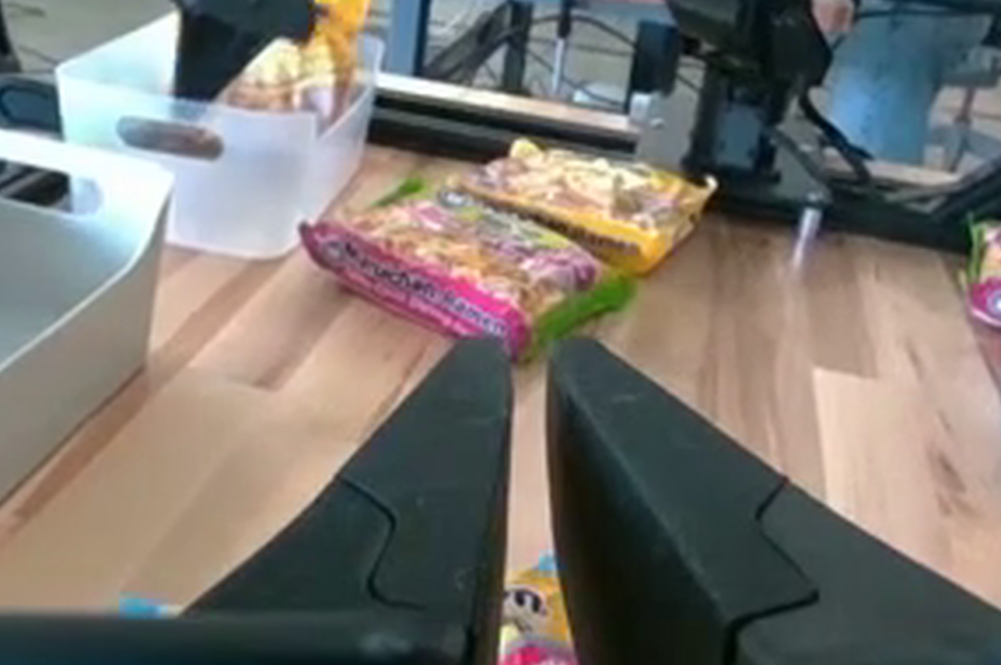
### How long is the pink-printed packet near (463, 267), as best you can tell in centimetres?
13.5 centimeters.

